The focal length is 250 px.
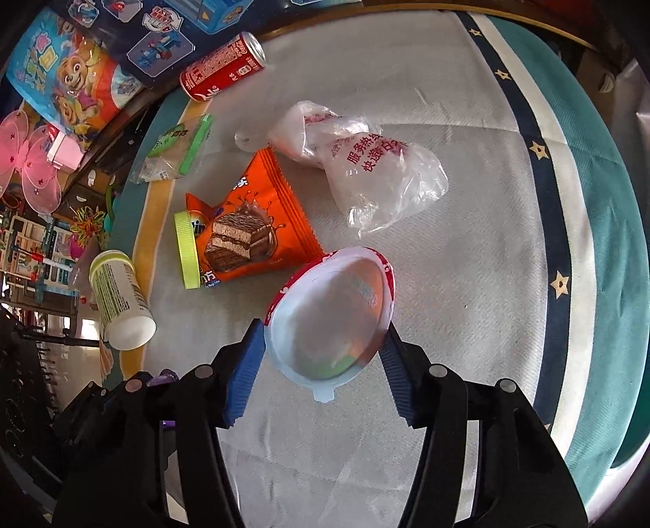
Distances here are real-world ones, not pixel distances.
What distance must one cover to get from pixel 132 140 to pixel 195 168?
1.834 ft

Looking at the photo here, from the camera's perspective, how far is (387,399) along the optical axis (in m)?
0.12

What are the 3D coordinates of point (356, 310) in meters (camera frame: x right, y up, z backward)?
(0.016, -0.022, -0.113)

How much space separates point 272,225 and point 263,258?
19mm

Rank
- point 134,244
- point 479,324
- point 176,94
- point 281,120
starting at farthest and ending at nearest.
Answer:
point 176,94, point 134,244, point 281,120, point 479,324

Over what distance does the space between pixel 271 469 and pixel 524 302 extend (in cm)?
19.1

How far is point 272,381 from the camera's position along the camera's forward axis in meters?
0.14

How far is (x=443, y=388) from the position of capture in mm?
64

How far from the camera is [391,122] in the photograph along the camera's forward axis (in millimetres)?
150

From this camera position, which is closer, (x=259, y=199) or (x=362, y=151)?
(x=362, y=151)

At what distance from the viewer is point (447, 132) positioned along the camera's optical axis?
134 millimetres

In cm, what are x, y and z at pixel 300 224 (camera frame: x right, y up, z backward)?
(-1.2, 2.1, -13.9)

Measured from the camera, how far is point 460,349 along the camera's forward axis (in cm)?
11.0

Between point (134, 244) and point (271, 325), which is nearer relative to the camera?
point (271, 325)

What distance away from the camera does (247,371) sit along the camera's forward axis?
86 millimetres

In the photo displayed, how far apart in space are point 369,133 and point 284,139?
0.172ft

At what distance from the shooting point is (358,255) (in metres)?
0.12
